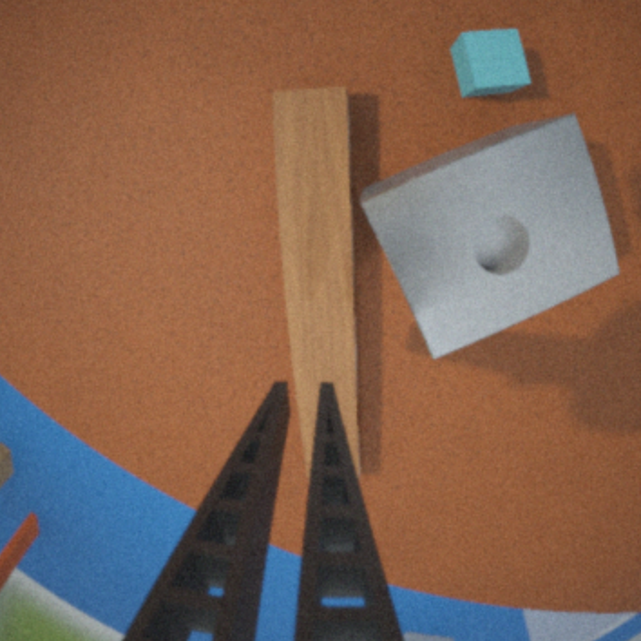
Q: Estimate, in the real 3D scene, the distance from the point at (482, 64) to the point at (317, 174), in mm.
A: 66
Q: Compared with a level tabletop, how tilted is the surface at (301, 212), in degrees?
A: 0
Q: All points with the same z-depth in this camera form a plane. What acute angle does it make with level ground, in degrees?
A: 24
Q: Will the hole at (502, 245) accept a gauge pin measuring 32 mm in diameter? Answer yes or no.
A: no
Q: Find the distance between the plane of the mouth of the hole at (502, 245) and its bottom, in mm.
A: 9
